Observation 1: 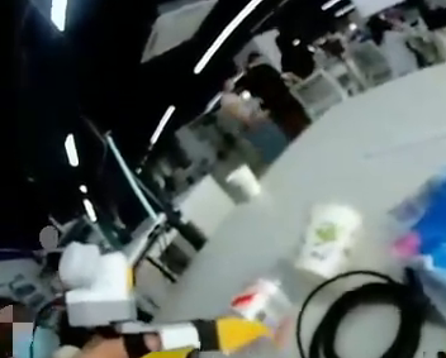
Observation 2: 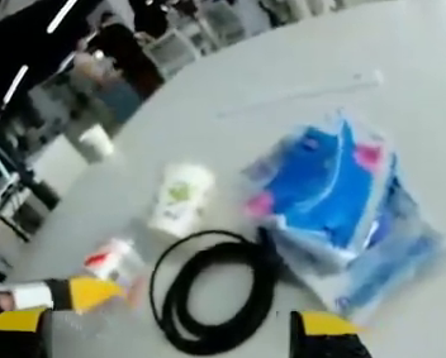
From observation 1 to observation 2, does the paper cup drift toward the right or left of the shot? Left.
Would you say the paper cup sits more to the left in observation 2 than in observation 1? Yes.
